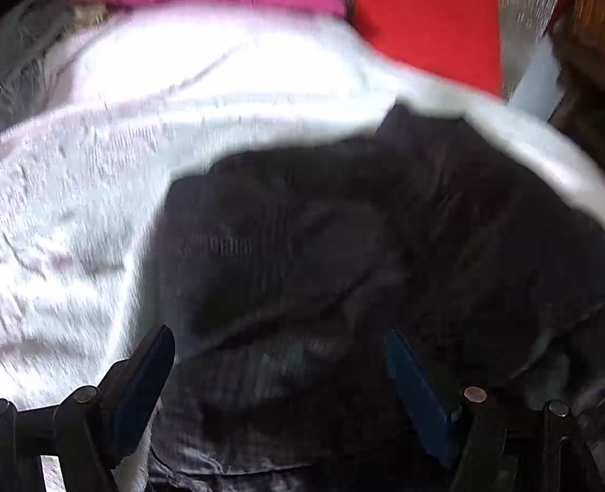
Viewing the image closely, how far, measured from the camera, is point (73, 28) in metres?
0.313

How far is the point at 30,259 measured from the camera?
0.623 ft

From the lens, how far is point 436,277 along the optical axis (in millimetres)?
185

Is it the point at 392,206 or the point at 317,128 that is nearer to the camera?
the point at 392,206

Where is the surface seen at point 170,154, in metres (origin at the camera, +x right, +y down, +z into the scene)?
(-0.126, -0.088, 0.282)

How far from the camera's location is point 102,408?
0.202 ft

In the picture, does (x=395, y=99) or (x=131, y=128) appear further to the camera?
(x=395, y=99)

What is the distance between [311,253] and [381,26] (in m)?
0.643

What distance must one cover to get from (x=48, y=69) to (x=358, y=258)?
0.506 metres

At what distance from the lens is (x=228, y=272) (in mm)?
167

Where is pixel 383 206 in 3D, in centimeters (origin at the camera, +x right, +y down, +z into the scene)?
(5.7, -2.7, 22.1)

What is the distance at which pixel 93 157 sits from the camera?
0.881 ft

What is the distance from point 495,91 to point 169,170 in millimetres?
770

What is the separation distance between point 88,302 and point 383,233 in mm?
202

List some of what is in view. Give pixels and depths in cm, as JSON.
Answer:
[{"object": "white textured bedspread", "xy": [16, 250], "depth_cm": 19.2}, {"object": "dark quilted jacket", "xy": [383, 250], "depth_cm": 19.3}]

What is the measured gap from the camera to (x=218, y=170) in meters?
0.209

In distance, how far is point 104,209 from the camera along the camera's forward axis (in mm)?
230

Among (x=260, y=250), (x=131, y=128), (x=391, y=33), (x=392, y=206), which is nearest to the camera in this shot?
(x=260, y=250)
